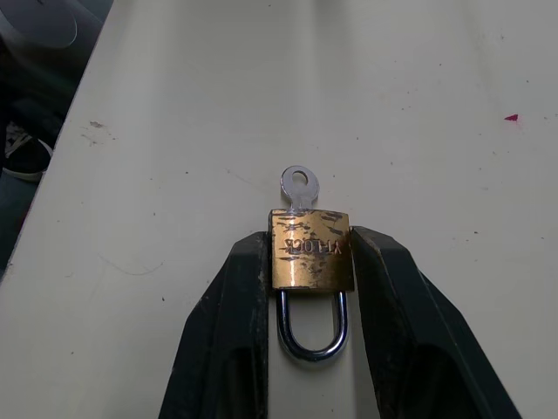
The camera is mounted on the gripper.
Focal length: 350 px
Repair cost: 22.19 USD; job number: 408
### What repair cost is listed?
22.19 USD

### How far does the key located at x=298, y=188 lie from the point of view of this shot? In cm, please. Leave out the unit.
11.1

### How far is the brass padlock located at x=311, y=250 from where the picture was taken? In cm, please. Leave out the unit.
9.6

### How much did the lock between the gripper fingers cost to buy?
Can't tell from the photo.

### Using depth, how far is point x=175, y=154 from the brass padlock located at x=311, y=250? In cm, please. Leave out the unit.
5.6

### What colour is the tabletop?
The tabletop is white or light grey.

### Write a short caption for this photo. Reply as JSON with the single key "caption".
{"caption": "A gripper's dark fingers on either side of a small padlock with a key in it"}

